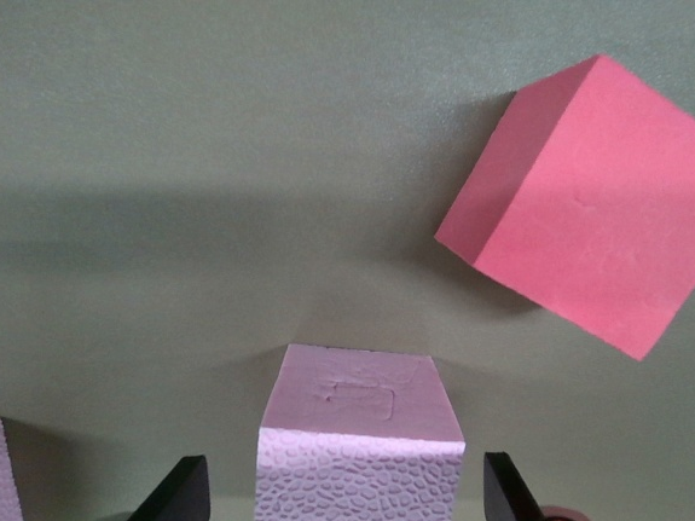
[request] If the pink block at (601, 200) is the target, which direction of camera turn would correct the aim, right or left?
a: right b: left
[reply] a
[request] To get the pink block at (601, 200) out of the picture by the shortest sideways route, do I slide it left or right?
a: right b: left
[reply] a
